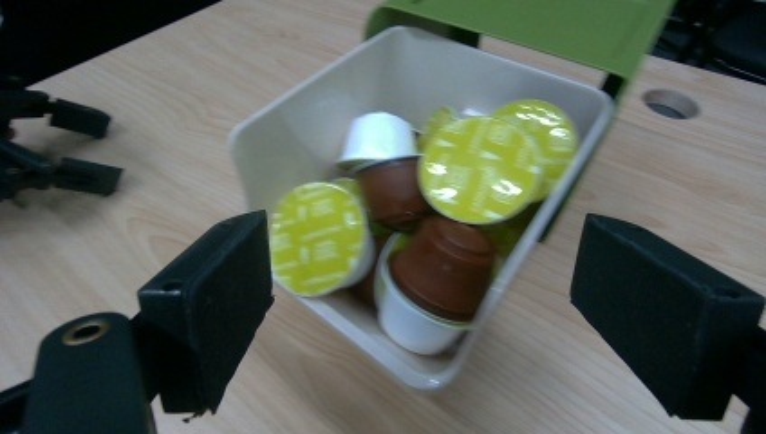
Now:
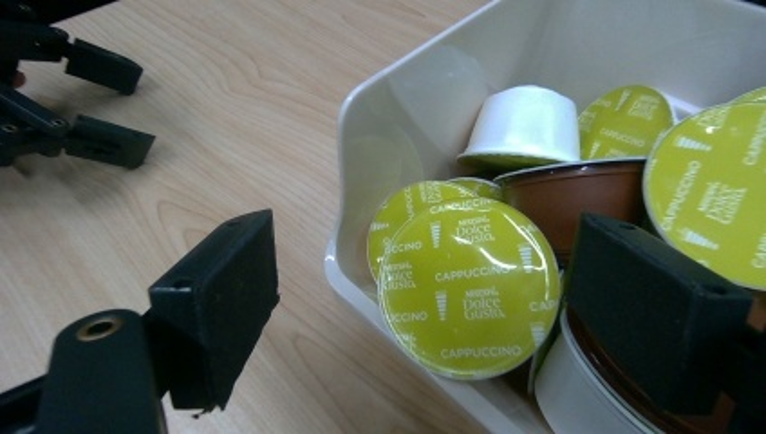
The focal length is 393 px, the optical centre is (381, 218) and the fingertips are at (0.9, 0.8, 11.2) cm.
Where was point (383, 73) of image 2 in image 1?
[269, 107]
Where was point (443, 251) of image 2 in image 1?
[306, 222]
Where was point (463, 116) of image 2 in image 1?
[337, 135]
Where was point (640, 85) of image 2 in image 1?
[445, 107]
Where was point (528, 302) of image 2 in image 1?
[348, 245]
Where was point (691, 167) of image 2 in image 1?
[444, 157]
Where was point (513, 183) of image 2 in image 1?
[359, 177]
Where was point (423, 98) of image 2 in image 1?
[305, 122]
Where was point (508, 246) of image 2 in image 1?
[340, 214]
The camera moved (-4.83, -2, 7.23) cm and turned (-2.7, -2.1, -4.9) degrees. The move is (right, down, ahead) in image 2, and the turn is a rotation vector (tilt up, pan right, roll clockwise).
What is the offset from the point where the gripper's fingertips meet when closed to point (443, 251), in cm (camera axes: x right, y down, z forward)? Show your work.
In image 1: (306, 222)
Lens distortion: small
Without the rotation = (306, 222) rotated by (2.7, 2.1, 4.9) degrees = (321, 198)
Disparity in x = 321 - 443 = -122 px
Pixels from centre = 321 - 381 = -60 px
Depth = (focal length · move right - pixels from centre · move ahead) / disparity = (393 · (-4.83) - (-60) · 7.23) / (-122) = (-1898.19 - (-433.8)) / (-122) = -1464.39 / (-122) = 12.0 cm
Right of the camera = (x - centre x) · depth / focal length = (443 - 381) · 12.0 / 393 = 1.9 cm
Down from the camera = (y - centre y) · depth / focal length = (251 - 218) · 12.0 / 393 = 1.0 cm
From the fingertips = (right, down, depth) - fingertips = (1.9, 1.0, 12.0) - (0.9, 0.8, 11.2) = (1.0, 0.2, 0.8) cm
Would closing now pinch that exact spot? maybe
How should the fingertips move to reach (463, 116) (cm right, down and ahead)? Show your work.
In image 1: (337, 135)
Lens distortion: small
Without the rotation = (337, 135) rotated by (2.7, 2.1, 4.9) degrees = (359, 113)
Disparity in x = 359 - 463 = -104 px
Pixels from centre = 359 - 381 = -22 px
Depth = (focal length · move right - pixels from centre · move ahead) / disparity = (393 · (-4.83) - (-22) · 7.23) / (-104) = (-1898.19 - (-159.06)) / (-104) = -1739.13 / (-104) = 16.7 cm
Right of the camera = (x - centre x) · depth / focal length = (463 - 381) · 16.7 / 393 = 3.5 cm
Down from the camera = (y - centre y) · depth / focal length = (116 - 218) · 16.7 / 393 = -4.3 cm
From the fingertips = (right, down, depth) - fingertips = (3.5, -4.3, 16.7) - (0.9, 0.8, 11.2) = (2.6, -5.1, 5.5) cm
Would closing now pinch that exact spot? no
